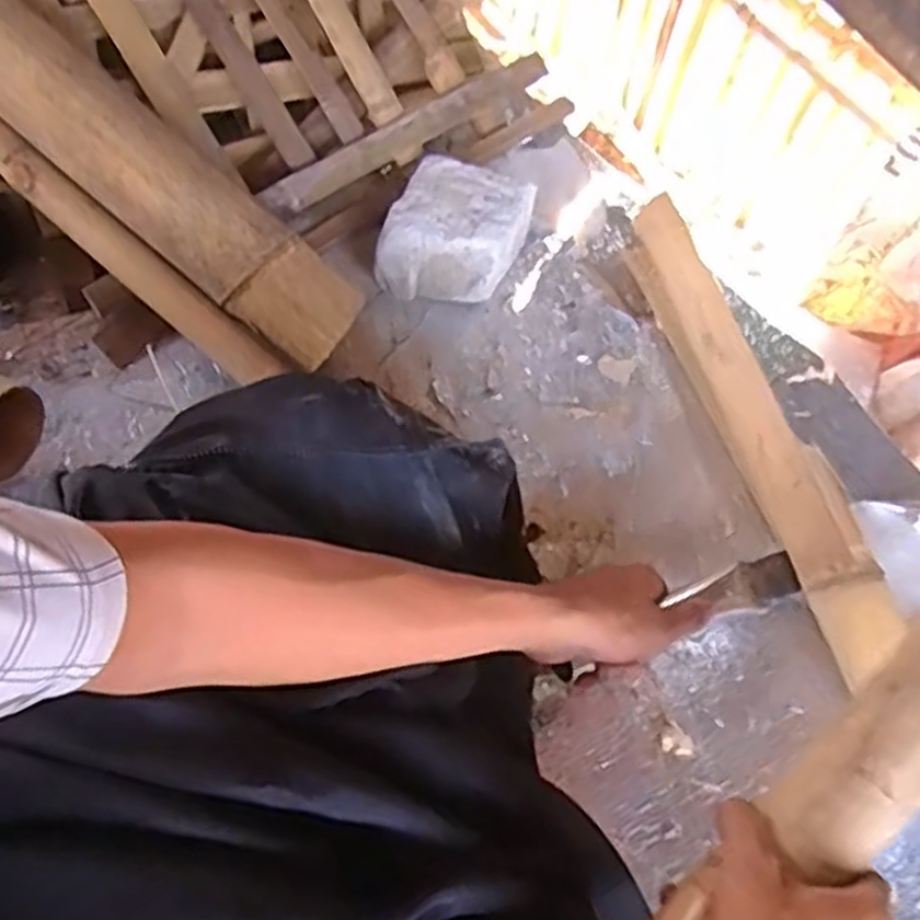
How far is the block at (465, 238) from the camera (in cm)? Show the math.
Opposite edges: (456, 159), (409, 301)
Actual size ≈ 14.3 cm
Size in pixels = √((456 − 409)² + (301 − 159)²) = 150 px
Focal length ≈ 870 px
Depth = focal length × actual size / size in pixels = 870 × 14.3 / 150 = 82.9 cm
